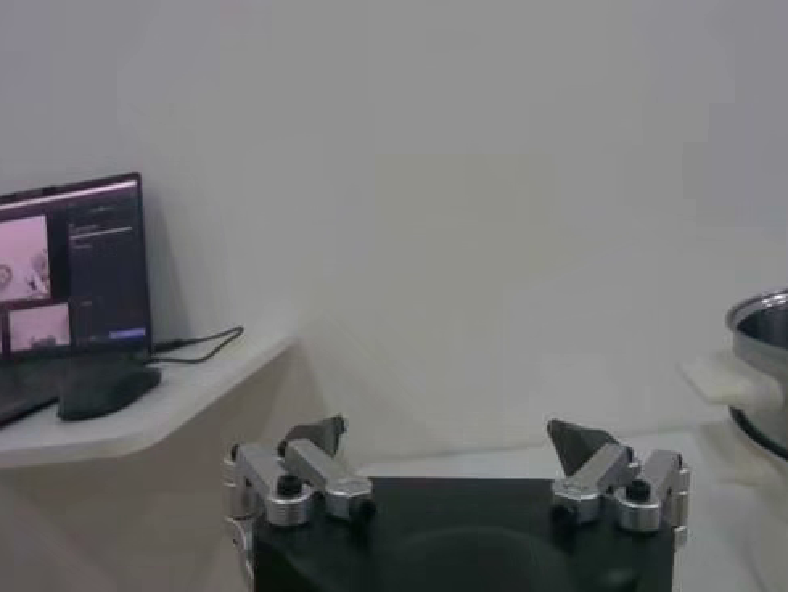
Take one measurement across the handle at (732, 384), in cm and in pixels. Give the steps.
Physical size: about 6.8 cm
Opposite edges: (694, 360), (771, 410)
Size in pixels = sqrt((771 - 694)^2 + (410 - 360)^2) = 92 px
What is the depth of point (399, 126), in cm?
70.2
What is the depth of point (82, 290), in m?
0.725
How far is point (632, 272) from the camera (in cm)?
69.0
